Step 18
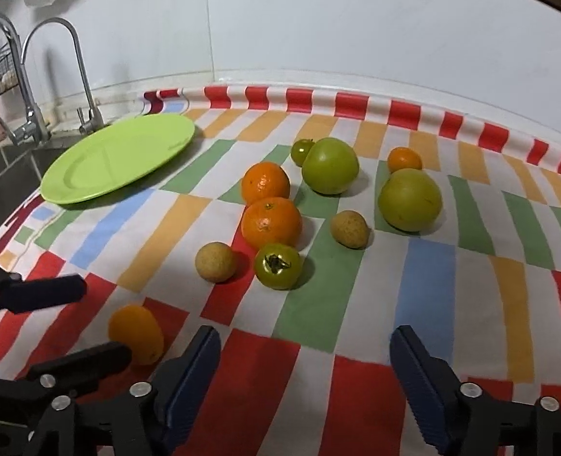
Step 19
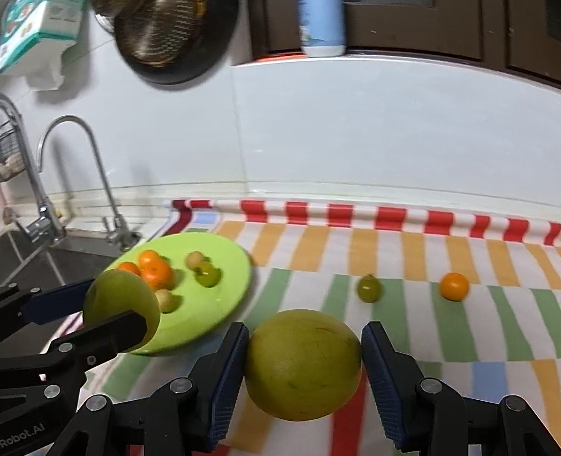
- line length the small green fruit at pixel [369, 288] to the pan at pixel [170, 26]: 427mm
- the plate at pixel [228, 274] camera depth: 358mm
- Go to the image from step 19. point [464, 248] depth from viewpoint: 366mm
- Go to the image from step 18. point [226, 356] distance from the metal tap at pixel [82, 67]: 533mm
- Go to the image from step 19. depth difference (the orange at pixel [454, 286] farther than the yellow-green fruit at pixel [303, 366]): 187mm
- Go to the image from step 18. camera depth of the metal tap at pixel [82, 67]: 384mm
